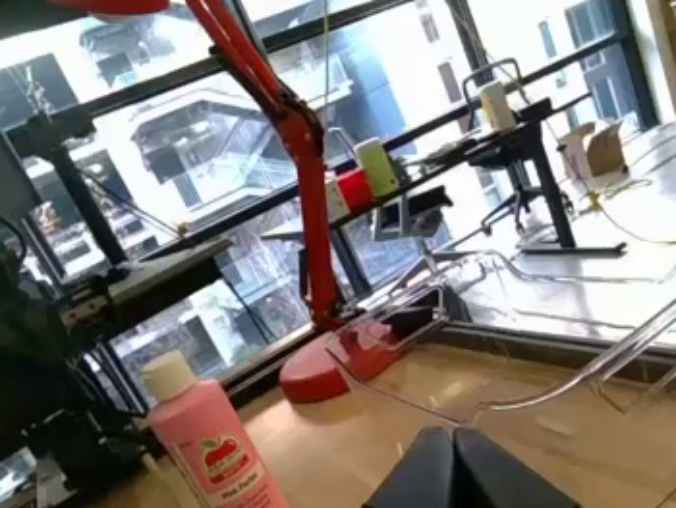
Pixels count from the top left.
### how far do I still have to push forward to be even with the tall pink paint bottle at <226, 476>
24.4 cm

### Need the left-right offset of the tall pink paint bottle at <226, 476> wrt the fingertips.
11.9 cm to the left

